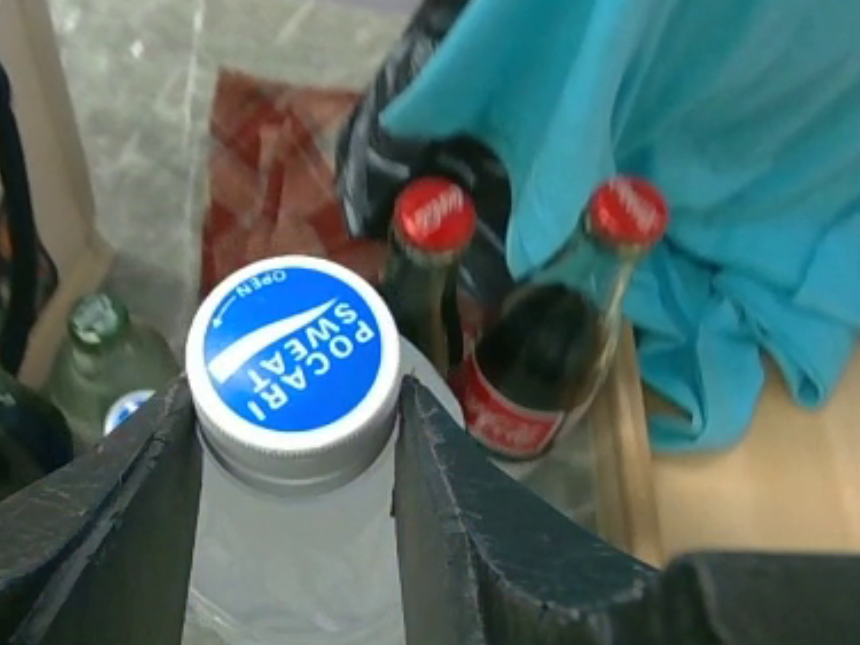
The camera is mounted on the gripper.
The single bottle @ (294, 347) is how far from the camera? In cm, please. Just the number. 13.0
